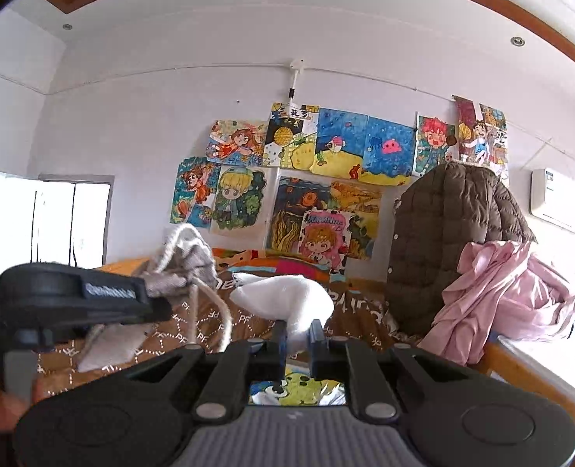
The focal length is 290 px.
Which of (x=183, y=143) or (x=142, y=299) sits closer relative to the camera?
(x=142, y=299)

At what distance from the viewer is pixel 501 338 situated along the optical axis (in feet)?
1.802

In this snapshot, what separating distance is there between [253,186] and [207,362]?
4.629 feet

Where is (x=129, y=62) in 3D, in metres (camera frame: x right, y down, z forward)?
(-1.112, -1.234, 1.548)

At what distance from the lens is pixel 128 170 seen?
60.97 inches

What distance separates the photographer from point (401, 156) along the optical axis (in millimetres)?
1365

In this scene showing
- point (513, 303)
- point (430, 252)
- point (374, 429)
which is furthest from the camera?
point (430, 252)

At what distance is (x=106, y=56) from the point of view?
157.2cm

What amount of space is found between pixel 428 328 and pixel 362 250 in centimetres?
60.2

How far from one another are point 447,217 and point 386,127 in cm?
69.4

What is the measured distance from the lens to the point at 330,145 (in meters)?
1.410

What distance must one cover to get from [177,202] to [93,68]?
1457mm

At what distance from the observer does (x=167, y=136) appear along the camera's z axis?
1515 millimetres

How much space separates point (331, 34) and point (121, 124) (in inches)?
55.36

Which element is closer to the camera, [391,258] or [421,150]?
[391,258]

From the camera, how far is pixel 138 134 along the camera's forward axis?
154.0 cm

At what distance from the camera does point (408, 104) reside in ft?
4.483

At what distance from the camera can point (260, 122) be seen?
1450 mm

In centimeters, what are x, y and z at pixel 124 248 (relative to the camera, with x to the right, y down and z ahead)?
(-99.4, 7.2, 155.7)

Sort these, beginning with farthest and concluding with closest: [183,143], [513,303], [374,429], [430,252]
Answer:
[183,143]
[430,252]
[513,303]
[374,429]

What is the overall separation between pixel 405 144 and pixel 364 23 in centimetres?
83.7

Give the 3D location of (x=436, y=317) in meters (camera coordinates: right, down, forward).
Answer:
(0.442, 0.242, 0.750)

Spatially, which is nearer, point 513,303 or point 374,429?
point 374,429
